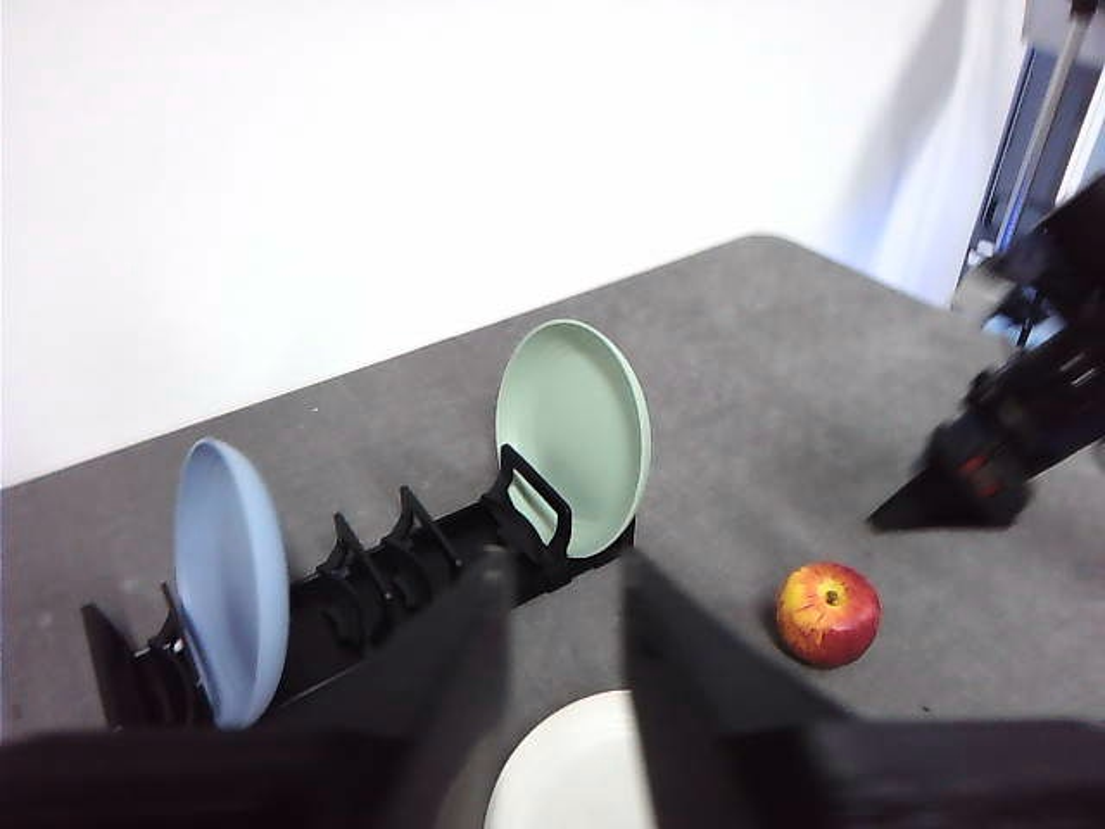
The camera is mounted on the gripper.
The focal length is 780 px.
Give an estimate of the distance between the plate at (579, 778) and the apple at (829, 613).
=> 209 mm
